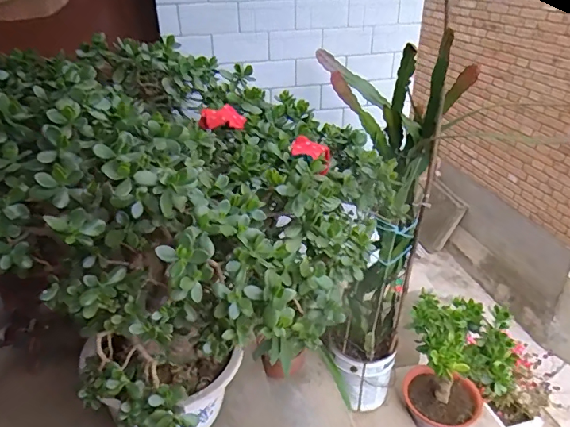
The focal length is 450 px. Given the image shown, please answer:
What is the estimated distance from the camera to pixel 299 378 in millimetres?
1757

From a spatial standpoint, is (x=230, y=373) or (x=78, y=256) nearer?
(x=78, y=256)

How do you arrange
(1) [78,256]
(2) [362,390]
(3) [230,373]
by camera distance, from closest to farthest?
(1) [78,256] < (3) [230,373] < (2) [362,390]

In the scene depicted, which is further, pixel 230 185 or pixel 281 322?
pixel 230 185

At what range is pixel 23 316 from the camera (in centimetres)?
157.9

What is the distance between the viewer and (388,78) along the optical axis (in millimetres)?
1608

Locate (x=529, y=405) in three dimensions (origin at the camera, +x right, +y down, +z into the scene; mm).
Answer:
(1143, 899, 2082)

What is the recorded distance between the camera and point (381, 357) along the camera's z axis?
1.69 m

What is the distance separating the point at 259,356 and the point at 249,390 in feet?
0.41

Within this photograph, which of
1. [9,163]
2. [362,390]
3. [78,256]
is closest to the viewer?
[9,163]

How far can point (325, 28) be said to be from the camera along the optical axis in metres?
1.48

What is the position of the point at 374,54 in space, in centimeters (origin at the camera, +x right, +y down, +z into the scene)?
(31.4, -55.9, 156.8)

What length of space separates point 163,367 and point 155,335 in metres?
0.60

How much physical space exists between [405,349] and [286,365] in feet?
2.59

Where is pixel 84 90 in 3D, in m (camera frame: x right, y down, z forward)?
(-0.368, -0.225, 0.818)

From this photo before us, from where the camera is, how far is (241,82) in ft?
3.77

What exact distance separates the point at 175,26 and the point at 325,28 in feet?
1.58

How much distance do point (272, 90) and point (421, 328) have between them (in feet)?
3.35

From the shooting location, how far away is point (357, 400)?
67.92 inches

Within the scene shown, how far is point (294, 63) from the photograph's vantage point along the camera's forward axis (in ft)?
4.93

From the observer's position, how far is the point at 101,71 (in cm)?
117.0

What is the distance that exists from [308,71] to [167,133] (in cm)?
84.5

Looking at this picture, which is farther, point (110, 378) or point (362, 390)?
point (362, 390)
